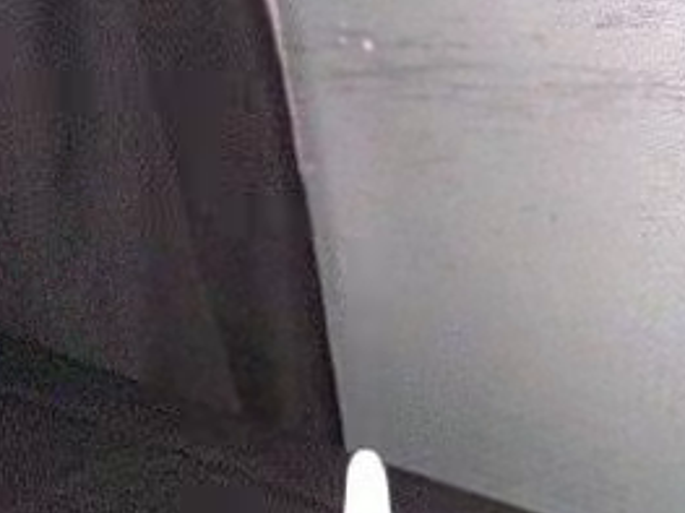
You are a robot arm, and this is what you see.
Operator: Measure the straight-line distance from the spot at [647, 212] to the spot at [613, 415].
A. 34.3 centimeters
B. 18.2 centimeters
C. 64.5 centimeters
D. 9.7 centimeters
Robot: B
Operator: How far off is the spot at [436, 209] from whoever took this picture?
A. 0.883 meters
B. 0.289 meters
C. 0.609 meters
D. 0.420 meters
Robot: A
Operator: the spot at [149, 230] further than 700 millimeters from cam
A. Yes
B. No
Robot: A
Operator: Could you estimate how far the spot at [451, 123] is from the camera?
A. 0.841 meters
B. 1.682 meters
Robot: A
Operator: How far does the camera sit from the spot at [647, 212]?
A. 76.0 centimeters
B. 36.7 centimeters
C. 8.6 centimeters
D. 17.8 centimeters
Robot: A
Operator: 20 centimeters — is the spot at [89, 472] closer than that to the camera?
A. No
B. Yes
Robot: A
